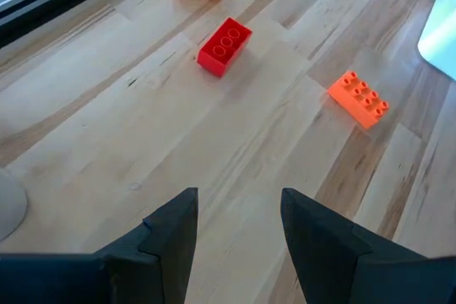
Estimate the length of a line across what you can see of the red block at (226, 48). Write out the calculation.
Actual size ≈ 3.3 cm
Endpoints: (212, 37), (236, 56)
Size in the image = √((236 − 212)² + (56 − 37)²) = 31 px
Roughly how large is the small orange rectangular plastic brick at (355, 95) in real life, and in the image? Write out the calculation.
Actual size ≈ 6.2 cm
Endpoints: (339, 79), (379, 119)
Size in the image = √((379 − 339)² + (119 − 79)²) = 57 px
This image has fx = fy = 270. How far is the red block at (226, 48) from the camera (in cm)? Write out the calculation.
Depth = focal length × actual size / size in the image = 270 × 3.3 / 31 = 28.7 cm
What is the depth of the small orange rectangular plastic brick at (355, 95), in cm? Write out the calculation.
Depth = focal length × actual size / size in the image = 270 × 6.2 / 57 = 29.4 cm
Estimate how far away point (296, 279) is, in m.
0.236
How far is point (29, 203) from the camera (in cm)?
21.1
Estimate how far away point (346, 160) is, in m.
0.295
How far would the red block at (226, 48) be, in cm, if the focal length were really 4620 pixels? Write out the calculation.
Depth = focal length × actual size / size in the image = 4620 × 3.3 / 31 = 491.8 cm
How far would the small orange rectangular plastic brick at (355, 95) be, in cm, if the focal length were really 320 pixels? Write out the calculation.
Depth = focal length × actual size / size in the image = 320 × 6.2 / 57 = 34.8 cm
